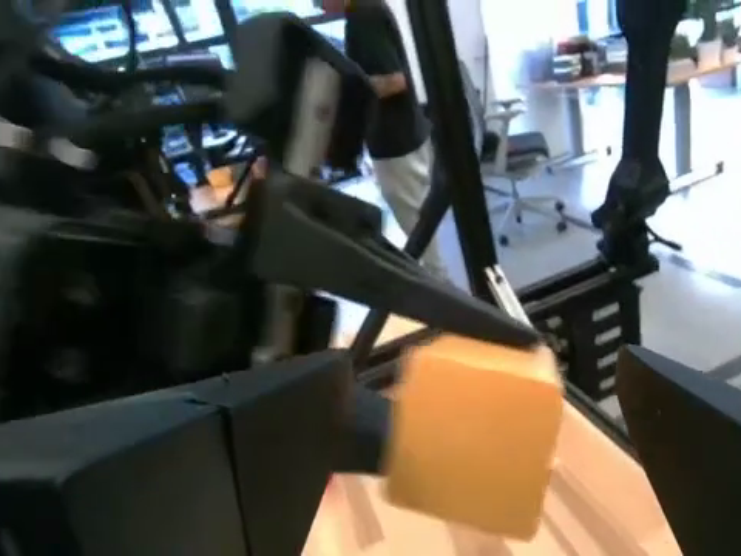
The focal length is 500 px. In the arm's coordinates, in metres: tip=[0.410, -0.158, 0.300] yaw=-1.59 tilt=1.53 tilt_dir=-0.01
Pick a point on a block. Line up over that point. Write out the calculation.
Block: at (477, 393)
Going straight down, the gripper lands at: (482, 370)
Error right in the image ~ -0.001 m
Error up in the image ~ -0.011 m
Image right, in the arm's axes = (cos(yaw), sin(yaw)) = (cos(-1.59), sin(-1.59)) = (-0.019, -1.000)
Image up, in the arm's axes = (-sin(yaw), cos(yaw)) = (1.000, -0.019)
Move = error right * image right + error up * image up = -0.001 * (-0.019, -1.000) + (-0.011) * (1.000, -0.019) = (-0.011, 0.001) m
New position = tip + move = (0.410, -0.158) + (-0.011, 0.001) = (0.399, -0.157) m
Length of the move = sqrt((-0.011)**2 + 0.001**2) = 0.011 m
Lined up before the move (within 0.02 m)? 0.011 < 0.02, so yes
